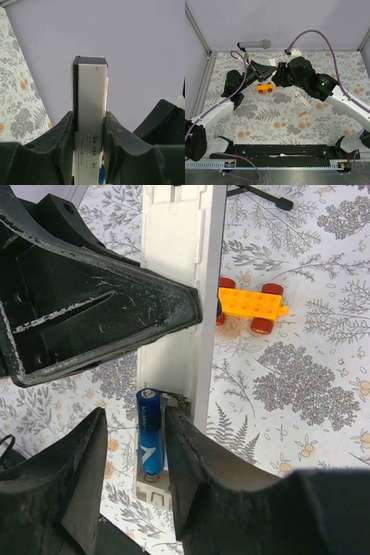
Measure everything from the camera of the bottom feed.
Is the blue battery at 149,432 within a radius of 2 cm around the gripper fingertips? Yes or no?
Yes.

